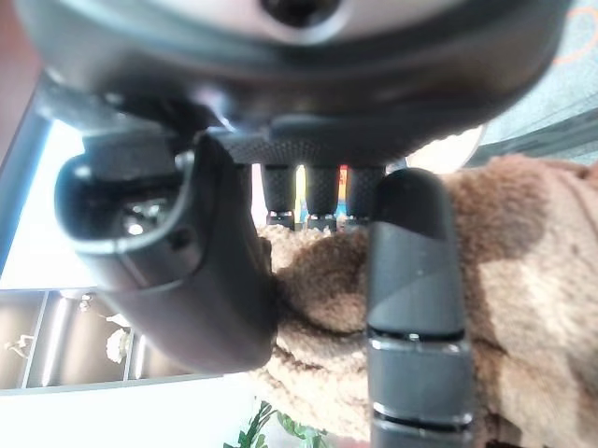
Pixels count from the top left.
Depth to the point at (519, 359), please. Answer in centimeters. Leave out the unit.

7.5

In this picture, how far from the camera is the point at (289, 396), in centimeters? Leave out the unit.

10.7

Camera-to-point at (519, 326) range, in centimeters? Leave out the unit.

7.2

